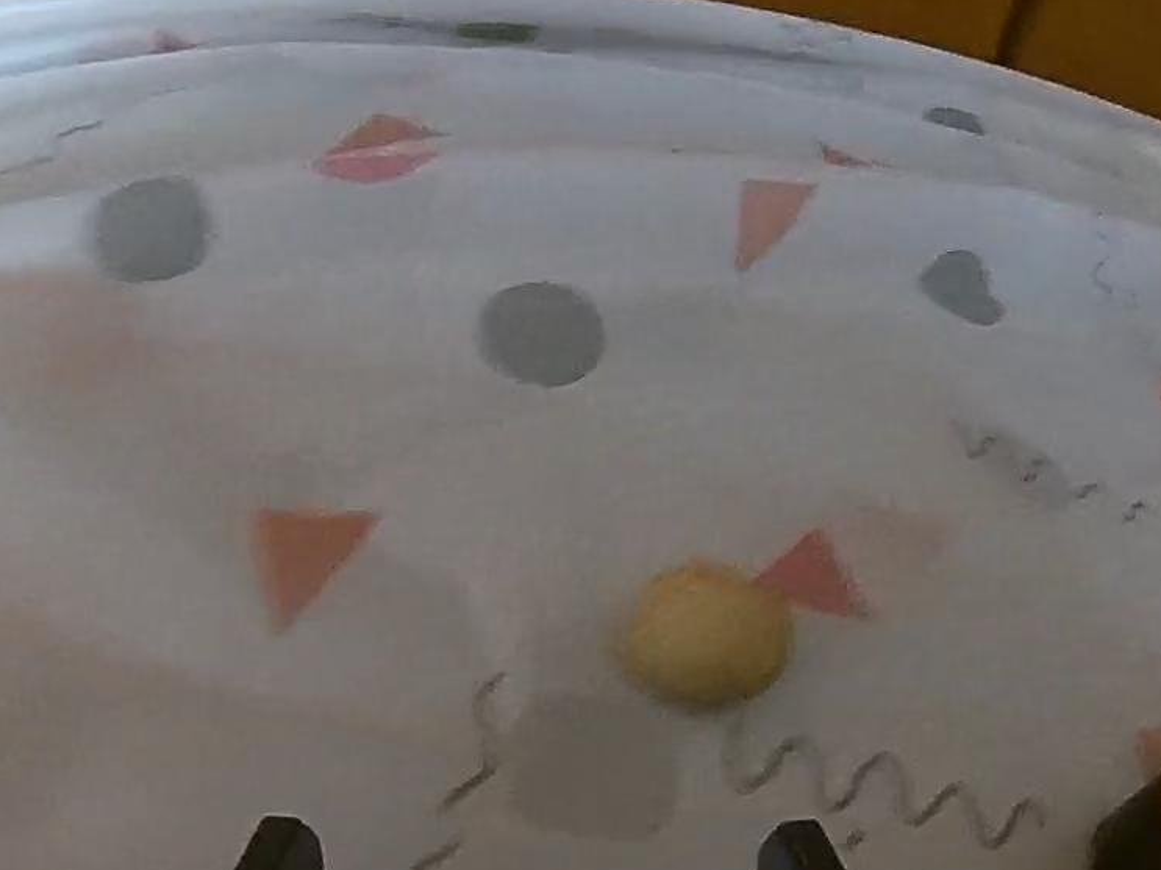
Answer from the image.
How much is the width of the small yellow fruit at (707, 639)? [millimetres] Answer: I'd put it at 29 millimetres.
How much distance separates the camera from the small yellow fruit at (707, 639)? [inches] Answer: I'd estimate 6.4 inches.
